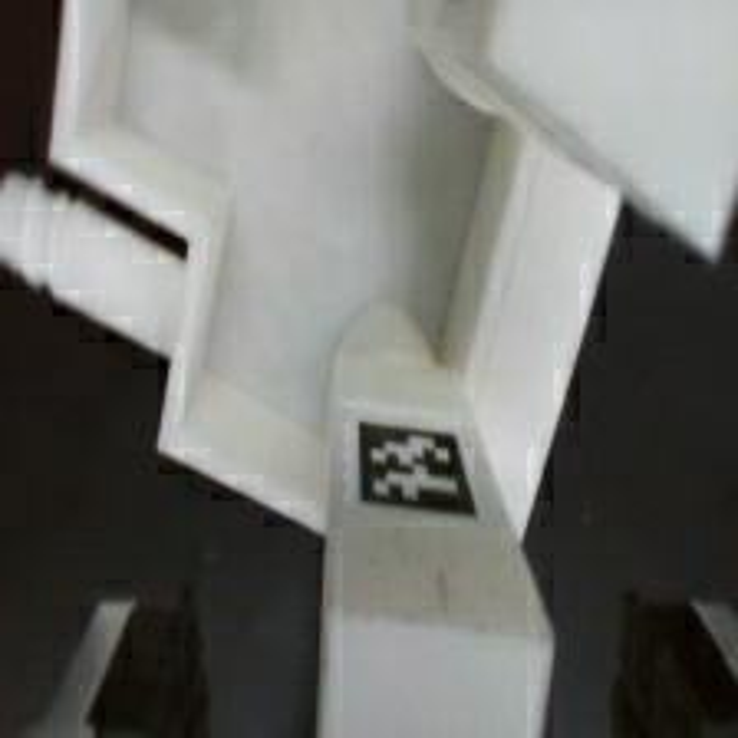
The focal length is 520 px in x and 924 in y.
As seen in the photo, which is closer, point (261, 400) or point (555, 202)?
point (555, 202)

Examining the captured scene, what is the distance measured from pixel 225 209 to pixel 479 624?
0.10 meters

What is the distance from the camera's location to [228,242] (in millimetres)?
144

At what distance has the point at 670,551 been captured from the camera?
0.17 m

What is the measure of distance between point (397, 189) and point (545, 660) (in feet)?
0.30

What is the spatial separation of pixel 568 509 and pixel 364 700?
11.9 centimetres

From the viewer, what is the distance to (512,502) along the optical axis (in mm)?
134

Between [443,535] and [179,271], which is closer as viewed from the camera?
[443,535]

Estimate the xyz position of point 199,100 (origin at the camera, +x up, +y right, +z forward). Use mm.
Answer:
(39, -46, 136)

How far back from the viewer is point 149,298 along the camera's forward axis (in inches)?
5.08

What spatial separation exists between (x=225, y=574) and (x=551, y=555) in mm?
106

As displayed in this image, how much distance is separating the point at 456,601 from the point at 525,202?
2.65 inches

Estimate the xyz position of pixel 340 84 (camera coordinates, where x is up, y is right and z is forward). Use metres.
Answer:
(0.042, -0.009, 0.138)

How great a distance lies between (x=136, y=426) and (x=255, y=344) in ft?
0.13

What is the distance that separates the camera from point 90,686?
67mm

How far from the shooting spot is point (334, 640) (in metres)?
0.07

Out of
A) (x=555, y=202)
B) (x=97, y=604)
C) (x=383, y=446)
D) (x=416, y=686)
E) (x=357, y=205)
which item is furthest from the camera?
(x=97, y=604)

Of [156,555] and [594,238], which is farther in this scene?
[156,555]

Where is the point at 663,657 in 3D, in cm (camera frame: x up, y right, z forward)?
(-2.3, 4.0, 7.3)

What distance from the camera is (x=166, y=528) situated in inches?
6.35

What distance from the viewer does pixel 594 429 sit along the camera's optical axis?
165mm

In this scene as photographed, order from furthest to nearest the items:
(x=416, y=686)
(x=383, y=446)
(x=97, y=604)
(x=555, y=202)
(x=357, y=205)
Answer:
(x=97, y=604) → (x=357, y=205) → (x=555, y=202) → (x=383, y=446) → (x=416, y=686)

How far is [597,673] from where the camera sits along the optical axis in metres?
0.18
